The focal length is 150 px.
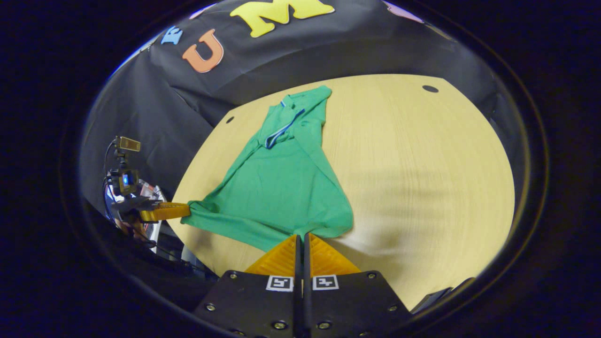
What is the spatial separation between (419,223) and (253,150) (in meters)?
0.379

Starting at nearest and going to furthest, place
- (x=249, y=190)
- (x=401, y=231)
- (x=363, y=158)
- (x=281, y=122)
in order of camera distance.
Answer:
(x=401, y=231) → (x=363, y=158) → (x=249, y=190) → (x=281, y=122)

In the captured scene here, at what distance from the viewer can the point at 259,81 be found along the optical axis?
0.554 meters

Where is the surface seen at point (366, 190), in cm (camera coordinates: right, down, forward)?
(9.4, 2.8, 20.1)

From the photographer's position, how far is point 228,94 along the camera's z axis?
64.5cm

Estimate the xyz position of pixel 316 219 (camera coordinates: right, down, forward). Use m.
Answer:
(0.021, 0.074, 0.201)

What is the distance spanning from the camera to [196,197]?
1.257 ft

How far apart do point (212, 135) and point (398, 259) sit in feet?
2.725

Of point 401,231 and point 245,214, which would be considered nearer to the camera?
point 401,231

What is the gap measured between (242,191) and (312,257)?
24.4cm

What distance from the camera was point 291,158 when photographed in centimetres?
29.1

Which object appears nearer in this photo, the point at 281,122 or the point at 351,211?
the point at 351,211

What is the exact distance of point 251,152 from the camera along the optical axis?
14.12 inches

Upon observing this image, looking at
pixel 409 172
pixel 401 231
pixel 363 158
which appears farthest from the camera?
pixel 363 158

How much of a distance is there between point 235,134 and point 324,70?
0.447m

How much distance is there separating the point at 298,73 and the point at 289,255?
2.158 feet

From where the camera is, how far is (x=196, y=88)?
58.8cm

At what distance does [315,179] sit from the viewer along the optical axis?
9.58 inches

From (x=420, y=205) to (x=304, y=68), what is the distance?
620 mm

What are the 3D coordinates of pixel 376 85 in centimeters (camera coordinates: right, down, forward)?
(23.6, -31.4, 34.9)

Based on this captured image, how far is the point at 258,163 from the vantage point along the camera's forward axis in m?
0.326

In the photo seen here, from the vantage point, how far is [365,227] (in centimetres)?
17.2
